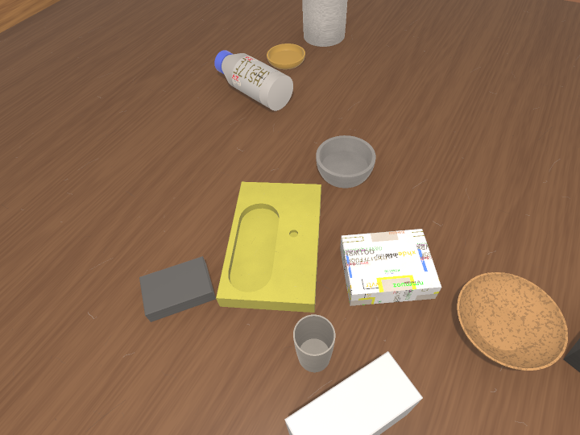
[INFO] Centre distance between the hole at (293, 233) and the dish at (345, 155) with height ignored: 4 inches
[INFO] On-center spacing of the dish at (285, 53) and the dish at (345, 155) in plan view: 9 inches
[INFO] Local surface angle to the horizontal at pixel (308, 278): 0 degrees
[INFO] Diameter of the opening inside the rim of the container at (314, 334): 1 inch
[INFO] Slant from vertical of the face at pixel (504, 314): 90 degrees
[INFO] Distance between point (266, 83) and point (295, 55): 5 inches
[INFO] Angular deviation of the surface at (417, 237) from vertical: 90 degrees
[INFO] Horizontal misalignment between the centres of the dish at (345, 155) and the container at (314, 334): 8 inches
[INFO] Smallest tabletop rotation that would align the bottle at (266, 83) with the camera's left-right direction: 44 degrees
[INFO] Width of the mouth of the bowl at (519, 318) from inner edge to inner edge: 3 inches
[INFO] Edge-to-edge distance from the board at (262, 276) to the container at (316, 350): 1 inch
